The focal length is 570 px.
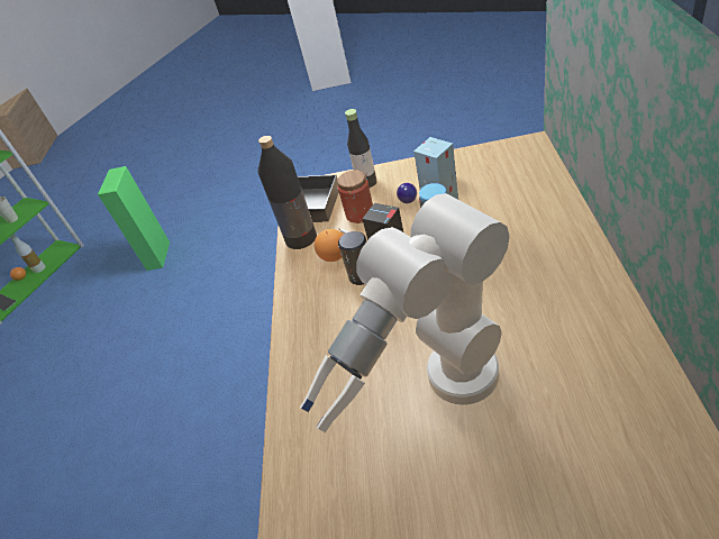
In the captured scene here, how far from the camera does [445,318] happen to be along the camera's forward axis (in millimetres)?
983

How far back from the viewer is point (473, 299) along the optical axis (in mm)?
948

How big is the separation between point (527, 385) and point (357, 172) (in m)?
0.709

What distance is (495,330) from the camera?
1013mm

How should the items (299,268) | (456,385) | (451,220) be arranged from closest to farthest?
1. (451,220)
2. (456,385)
3. (299,268)

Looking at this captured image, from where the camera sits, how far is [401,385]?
1155 mm

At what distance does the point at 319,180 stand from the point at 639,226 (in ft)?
2.914

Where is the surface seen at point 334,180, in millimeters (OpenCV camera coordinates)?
(-71, -254, 1634)

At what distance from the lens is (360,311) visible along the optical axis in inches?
35.32

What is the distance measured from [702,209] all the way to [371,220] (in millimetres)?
698

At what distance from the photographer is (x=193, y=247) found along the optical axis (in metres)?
2.808

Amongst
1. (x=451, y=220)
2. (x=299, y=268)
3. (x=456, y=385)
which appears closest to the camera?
(x=451, y=220)

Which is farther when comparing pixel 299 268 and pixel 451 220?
pixel 299 268

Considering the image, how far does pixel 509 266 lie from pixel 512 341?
0.723 feet

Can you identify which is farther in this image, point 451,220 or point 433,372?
point 433,372

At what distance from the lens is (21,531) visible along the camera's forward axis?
1.905 m

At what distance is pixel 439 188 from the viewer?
137.2 centimetres

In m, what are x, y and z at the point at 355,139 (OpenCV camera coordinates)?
(-0.010, -0.351, 1.553)

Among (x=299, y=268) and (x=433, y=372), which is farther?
(x=299, y=268)

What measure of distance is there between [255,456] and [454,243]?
1350 mm

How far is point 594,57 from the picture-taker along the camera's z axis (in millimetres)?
1195

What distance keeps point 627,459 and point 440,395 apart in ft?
1.118

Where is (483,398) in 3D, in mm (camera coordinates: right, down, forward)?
(237, 246, 1087)
